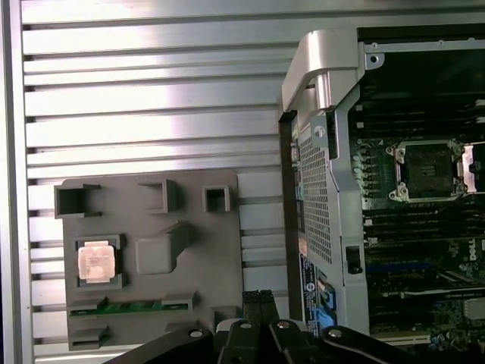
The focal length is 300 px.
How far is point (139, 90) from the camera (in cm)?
38.4
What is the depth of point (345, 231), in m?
0.213
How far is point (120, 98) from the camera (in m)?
0.384
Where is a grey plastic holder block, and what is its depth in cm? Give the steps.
Pixel: (159, 250)
Edge pixels: (161, 231), (164, 273)
Size in the image = √((164 − 161)² + (273 − 231)²) = 42 px
Real size ≈ 3.3 cm
Distance from the camera = focal length × real size / size in the image = 300 × 3.3 / 42 = 23.6 cm
